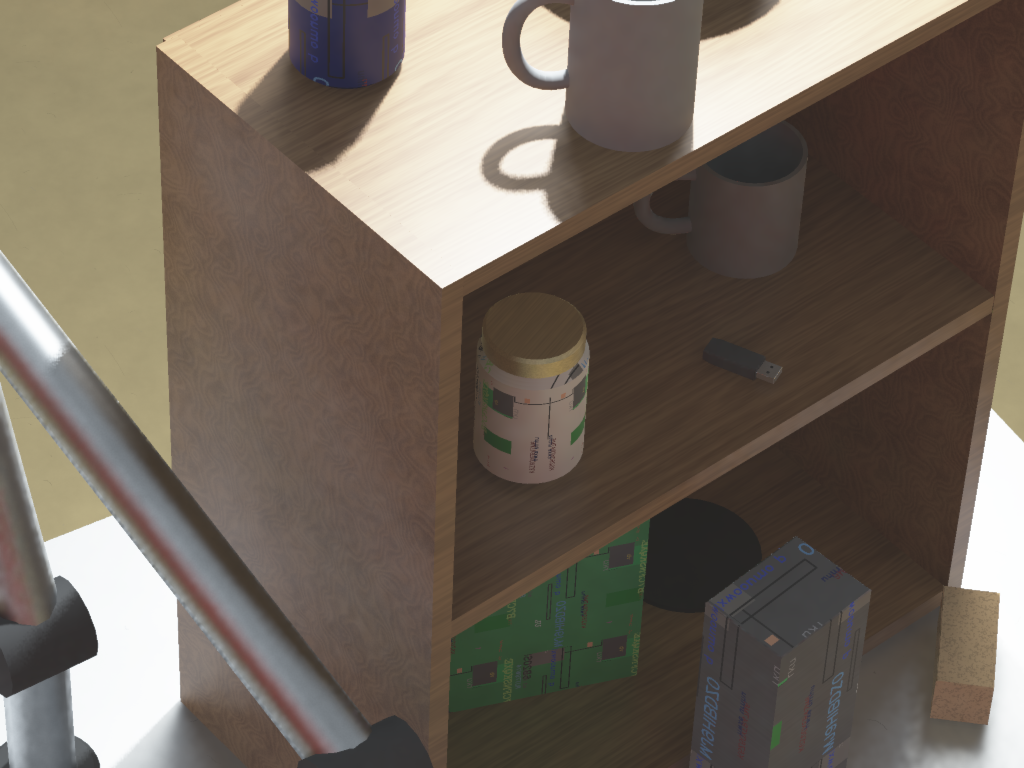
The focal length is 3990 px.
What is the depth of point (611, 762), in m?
2.54
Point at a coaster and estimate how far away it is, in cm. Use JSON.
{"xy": [696, 554], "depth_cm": 266.0}
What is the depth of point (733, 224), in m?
2.44
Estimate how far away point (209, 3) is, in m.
4.38
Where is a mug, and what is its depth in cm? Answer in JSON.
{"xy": [743, 206], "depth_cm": 242.7}
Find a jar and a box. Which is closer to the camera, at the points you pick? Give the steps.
Jar: at (531, 388), depth: about 227.4 cm
Box: at (965, 655), depth: about 258.0 cm
Comparison: 227.4 < 258.0
Answer: jar
